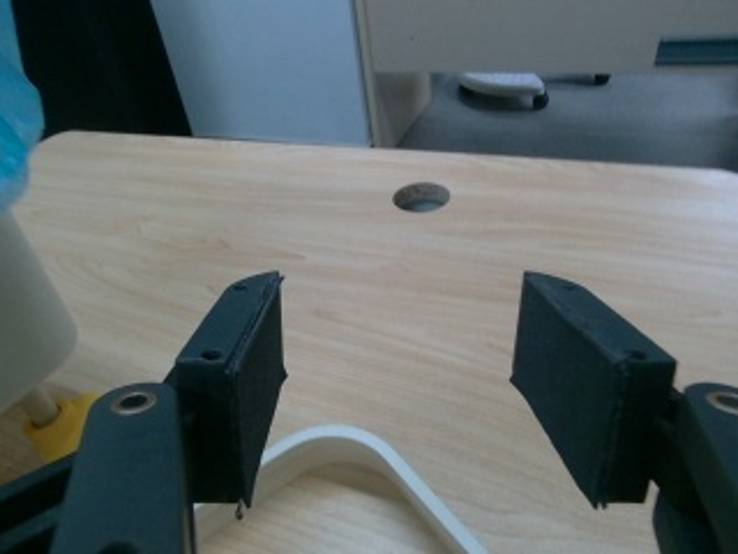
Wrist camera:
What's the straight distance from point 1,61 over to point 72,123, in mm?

~1677 mm

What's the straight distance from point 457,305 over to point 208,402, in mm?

~270 mm

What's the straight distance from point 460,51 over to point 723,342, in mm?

~1315 mm

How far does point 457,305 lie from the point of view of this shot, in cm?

~33 cm

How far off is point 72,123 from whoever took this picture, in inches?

~60 in

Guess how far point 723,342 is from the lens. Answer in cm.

~28 cm

